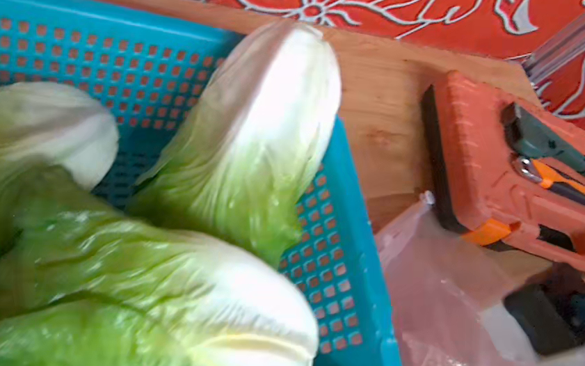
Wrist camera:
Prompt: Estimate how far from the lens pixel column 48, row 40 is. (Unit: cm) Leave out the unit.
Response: 28.6

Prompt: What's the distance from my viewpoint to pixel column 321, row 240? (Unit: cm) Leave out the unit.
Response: 34.6

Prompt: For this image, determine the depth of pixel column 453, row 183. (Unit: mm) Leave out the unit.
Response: 521

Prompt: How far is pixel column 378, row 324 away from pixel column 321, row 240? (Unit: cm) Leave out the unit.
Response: 6.9

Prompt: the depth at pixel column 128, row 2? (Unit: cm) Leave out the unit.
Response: 45.2

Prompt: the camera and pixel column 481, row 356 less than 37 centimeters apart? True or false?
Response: false

